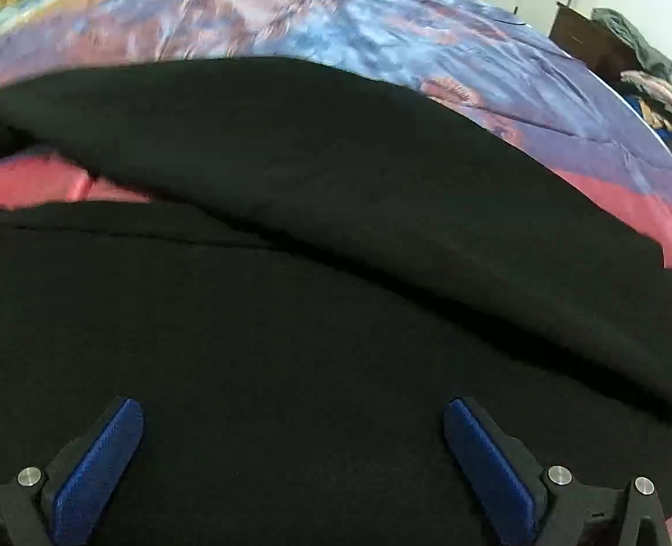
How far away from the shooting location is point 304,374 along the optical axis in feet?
0.36

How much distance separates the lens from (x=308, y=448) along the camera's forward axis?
9.6 centimetres

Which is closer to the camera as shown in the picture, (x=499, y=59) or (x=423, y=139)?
(x=423, y=139)

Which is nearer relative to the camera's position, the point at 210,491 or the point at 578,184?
the point at 210,491

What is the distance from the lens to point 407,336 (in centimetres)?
12.2

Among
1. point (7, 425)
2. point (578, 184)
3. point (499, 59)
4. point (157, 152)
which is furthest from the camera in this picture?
point (499, 59)

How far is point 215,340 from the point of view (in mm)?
112

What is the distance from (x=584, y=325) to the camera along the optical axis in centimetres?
11.3

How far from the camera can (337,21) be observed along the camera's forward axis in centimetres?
30.0

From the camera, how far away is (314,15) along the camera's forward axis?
0.31 metres

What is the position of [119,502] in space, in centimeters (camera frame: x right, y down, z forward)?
(-6.1, 6.7, 7.3)

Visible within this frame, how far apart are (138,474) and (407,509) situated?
8.1 centimetres

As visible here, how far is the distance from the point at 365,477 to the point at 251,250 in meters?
0.09

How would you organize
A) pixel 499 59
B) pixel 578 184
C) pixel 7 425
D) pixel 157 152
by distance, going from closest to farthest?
pixel 7 425, pixel 157 152, pixel 578 184, pixel 499 59

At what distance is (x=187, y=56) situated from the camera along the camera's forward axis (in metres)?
0.24

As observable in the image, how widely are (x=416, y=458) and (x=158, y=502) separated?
0.08 meters

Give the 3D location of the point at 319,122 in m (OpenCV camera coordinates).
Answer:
(-0.006, -0.067, 0.148)

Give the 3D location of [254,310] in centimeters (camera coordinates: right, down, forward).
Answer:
(-2.8, 1.3, 12.0)

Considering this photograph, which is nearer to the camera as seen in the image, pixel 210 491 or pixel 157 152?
pixel 210 491

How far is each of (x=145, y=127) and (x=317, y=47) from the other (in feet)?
0.57

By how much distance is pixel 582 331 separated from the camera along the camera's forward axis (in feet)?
0.37

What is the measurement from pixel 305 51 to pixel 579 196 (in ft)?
0.72

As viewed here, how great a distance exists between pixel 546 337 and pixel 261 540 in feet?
0.38
